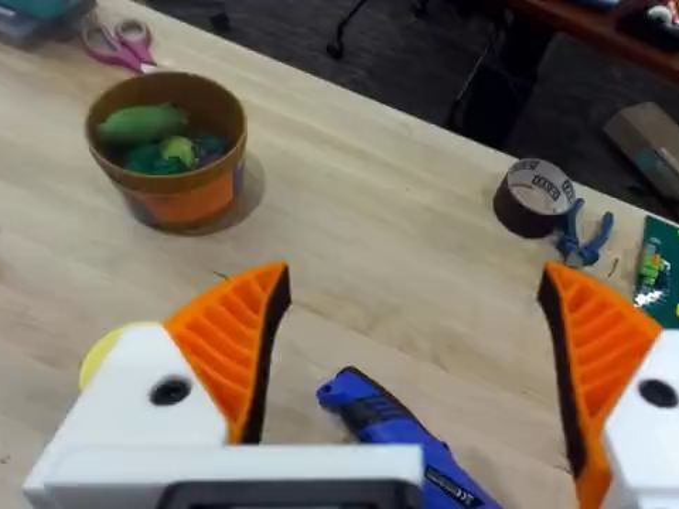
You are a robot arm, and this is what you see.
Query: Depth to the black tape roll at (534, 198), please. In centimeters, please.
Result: 58.9 centimeters
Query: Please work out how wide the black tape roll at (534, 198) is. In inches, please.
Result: 3.0 inches
